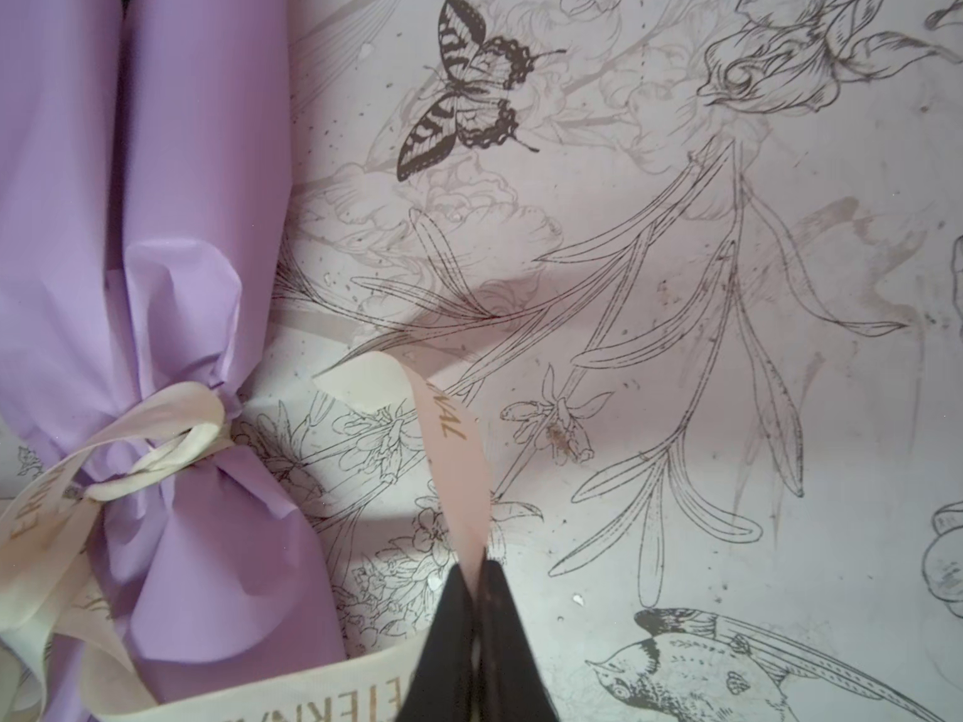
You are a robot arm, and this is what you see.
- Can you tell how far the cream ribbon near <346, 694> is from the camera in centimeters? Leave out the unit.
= 12.1
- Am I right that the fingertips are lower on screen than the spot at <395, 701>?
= no
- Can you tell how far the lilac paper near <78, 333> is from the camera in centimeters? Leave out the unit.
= 15.3
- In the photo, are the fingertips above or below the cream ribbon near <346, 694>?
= above
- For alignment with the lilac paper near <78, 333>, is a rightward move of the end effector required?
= no
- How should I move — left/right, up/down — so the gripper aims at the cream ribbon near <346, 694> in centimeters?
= left 3.4 / down 5.0
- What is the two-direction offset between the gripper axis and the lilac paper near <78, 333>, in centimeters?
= left 14.0 / up 2.2
